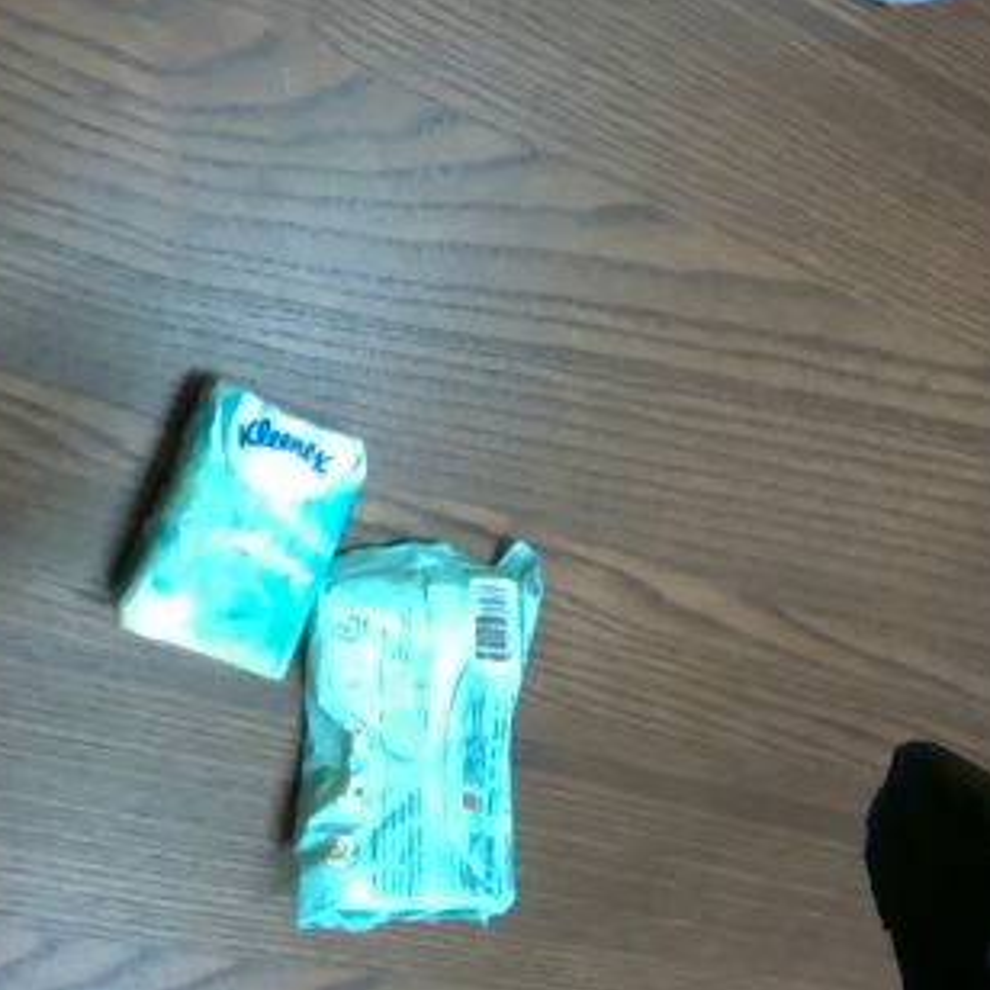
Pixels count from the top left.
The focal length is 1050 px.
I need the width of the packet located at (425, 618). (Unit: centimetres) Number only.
6.3
